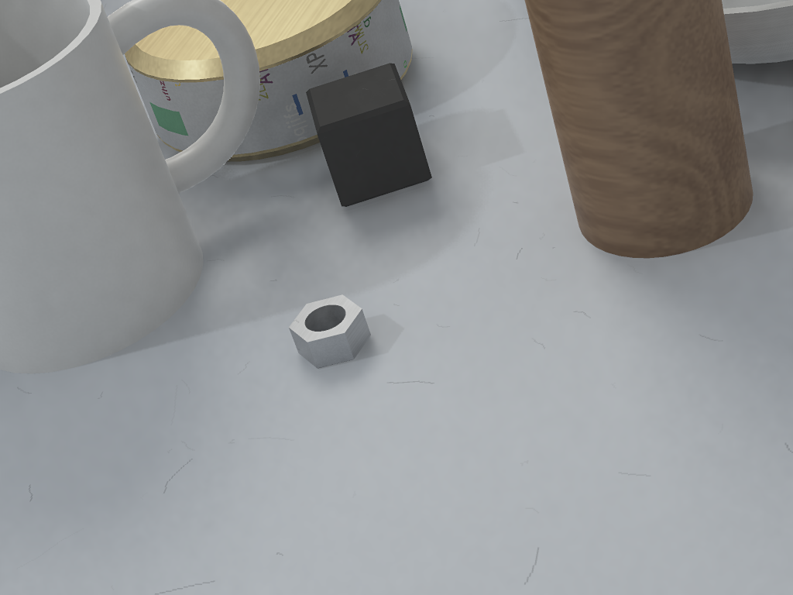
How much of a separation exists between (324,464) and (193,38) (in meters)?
0.169

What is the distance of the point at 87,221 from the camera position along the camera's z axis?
402 mm

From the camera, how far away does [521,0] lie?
523mm

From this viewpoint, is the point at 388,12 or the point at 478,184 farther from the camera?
the point at 388,12

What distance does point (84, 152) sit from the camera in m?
0.395

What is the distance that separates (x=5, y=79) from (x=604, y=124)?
0.171 m

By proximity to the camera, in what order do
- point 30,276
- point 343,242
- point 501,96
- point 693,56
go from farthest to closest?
point 501,96, point 343,242, point 30,276, point 693,56

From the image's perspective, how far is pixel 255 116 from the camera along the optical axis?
47.0cm

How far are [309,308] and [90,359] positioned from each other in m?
0.063

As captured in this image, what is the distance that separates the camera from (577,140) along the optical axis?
1.255 feet

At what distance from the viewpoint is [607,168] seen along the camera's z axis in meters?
0.381

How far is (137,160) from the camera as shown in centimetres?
41.1

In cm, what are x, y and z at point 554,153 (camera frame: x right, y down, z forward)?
(4.3, -3.9, 44.3)

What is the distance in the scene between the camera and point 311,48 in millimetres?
463

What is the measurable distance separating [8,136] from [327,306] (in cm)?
8.6

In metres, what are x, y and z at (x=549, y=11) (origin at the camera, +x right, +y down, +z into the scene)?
(0.034, -0.064, 0.362)

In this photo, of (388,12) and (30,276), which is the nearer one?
(30,276)

